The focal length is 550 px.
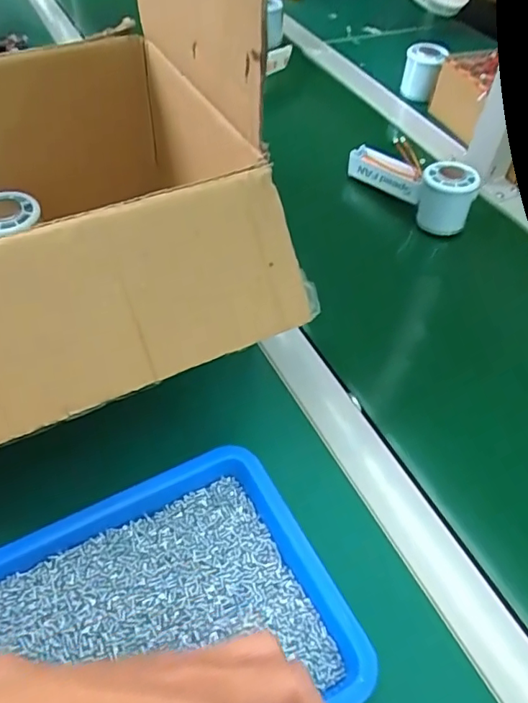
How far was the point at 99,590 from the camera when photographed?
341 millimetres

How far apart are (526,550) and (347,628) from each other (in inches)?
28.10

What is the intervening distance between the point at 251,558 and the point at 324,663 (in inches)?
2.93

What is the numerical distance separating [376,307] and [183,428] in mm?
447

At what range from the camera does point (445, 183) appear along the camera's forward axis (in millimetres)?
579

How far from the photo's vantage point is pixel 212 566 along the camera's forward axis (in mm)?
358

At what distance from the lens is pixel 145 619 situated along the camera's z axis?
1.092ft

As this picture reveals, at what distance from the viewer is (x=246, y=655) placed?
245 mm

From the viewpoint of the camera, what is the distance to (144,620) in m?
0.333

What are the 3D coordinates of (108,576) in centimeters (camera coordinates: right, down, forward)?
(-9.7, 14.1, 34.6)

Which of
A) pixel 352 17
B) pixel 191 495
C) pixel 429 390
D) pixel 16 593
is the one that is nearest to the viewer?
pixel 16 593

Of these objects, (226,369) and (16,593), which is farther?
(226,369)

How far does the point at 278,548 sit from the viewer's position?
0.366 metres

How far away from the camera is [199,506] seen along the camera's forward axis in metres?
0.381

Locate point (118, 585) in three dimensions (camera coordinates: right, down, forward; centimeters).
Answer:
(-9.1, 14.5, 34.4)

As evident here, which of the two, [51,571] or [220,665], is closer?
[220,665]

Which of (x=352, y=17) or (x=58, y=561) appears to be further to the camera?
(x=352, y=17)

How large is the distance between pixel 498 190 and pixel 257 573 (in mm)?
535

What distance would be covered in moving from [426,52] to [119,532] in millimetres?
760

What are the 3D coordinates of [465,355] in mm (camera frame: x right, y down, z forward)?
(326, 6, 899)

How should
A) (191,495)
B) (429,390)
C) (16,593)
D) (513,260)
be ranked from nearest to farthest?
(16,593)
(191,495)
(513,260)
(429,390)

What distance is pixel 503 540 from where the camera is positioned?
929mm

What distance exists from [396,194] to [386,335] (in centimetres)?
26.3
